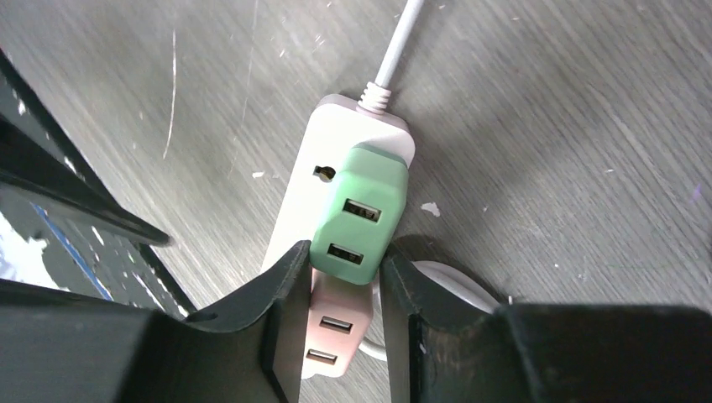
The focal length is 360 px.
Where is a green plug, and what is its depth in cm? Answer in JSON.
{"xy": [369, 185], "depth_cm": 12.4}
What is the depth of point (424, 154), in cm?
18.7
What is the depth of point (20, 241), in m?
0.313
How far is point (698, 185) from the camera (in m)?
0.154
